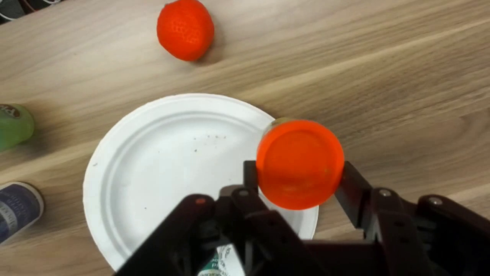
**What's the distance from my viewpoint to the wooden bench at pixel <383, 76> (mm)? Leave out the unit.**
253

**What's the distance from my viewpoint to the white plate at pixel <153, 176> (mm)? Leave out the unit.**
275

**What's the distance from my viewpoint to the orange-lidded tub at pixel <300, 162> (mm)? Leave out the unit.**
159

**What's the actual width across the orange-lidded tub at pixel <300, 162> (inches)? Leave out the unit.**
1.9

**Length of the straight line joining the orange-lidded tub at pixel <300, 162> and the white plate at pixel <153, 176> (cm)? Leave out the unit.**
16.9

